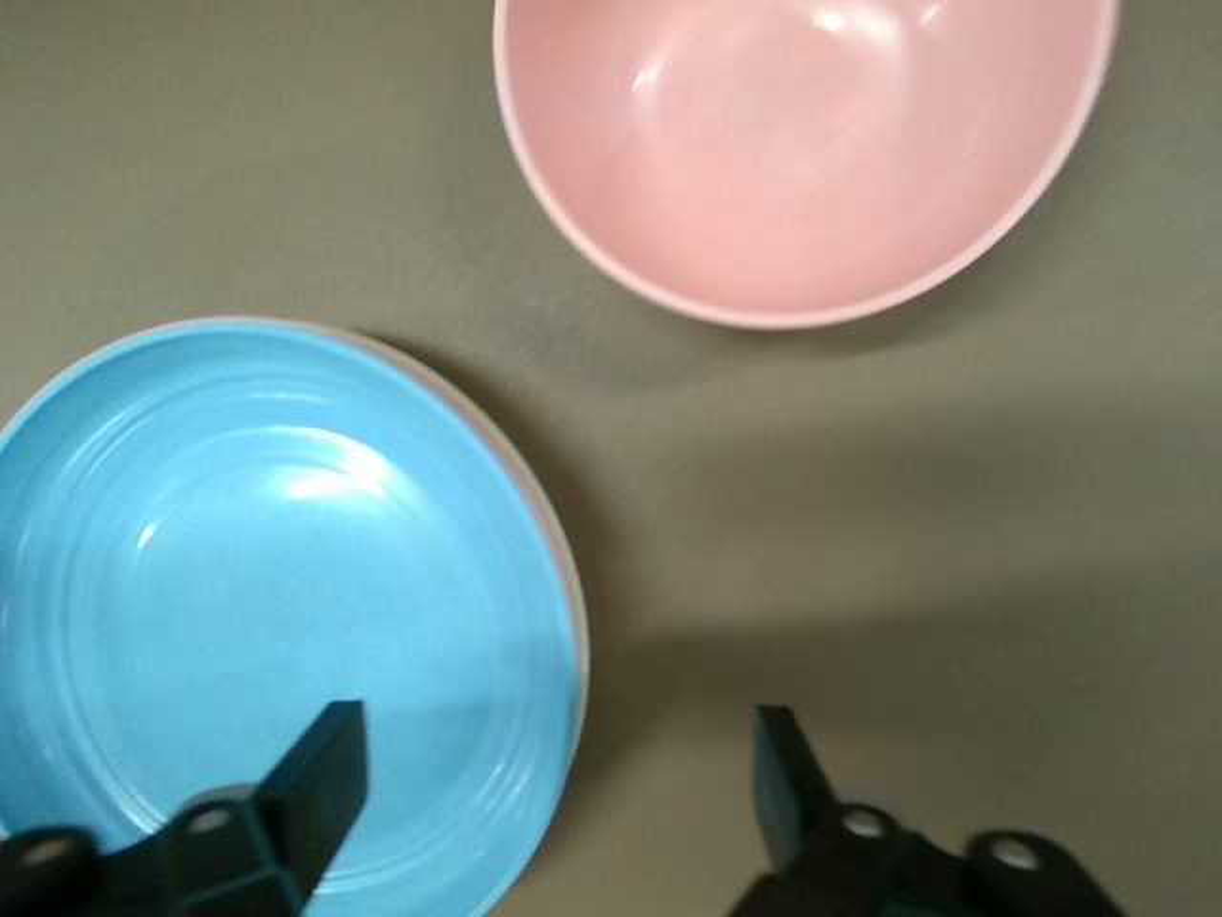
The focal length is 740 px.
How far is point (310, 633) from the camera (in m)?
0.24
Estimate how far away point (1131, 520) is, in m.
0.21
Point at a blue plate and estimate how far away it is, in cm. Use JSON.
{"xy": [264, 524], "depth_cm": 23.6}
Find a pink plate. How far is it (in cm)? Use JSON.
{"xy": [770, 163], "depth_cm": 21.2}
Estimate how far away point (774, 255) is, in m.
0.21
